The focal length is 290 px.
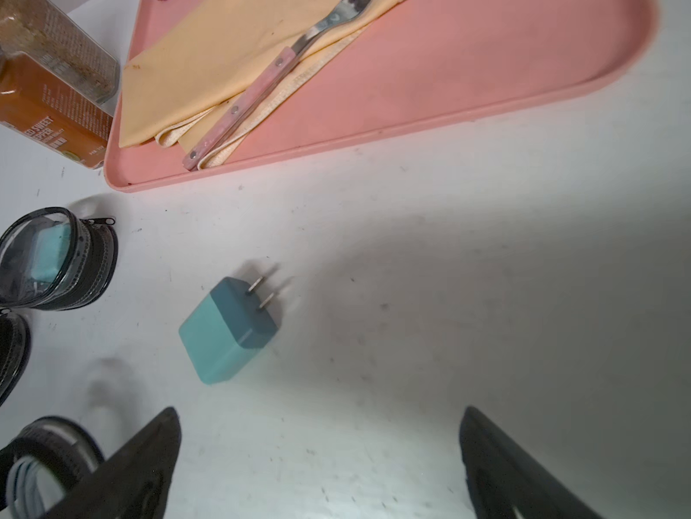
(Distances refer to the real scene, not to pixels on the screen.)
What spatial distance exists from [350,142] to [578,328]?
0.151 m

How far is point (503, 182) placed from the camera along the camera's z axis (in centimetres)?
16.4

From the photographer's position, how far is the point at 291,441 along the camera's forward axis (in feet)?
0.530

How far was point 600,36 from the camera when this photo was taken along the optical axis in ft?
0.541

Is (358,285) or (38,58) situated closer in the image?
(358,285)

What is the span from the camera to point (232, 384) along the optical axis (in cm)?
17.8

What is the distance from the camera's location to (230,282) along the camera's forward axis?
16.7 centimetres

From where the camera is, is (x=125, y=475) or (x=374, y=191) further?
(x=374, y=191)

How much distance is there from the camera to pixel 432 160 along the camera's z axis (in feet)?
0.583

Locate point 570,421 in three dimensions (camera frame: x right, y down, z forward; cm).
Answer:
(9.6, 6.4, 13.5)

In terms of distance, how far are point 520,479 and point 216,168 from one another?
0.748 feet

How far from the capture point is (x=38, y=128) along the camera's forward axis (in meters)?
0.212

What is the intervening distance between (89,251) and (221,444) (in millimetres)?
171

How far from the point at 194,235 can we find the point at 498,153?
209 millimetres

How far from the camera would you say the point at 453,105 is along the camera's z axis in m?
0.179

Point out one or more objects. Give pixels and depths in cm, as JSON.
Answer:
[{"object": "counter", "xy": [400, 315], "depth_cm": 16.2}]

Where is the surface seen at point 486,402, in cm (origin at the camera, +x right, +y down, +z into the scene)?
(6.5, 6.2, 14.3)

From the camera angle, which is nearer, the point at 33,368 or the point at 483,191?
the point at 483,191
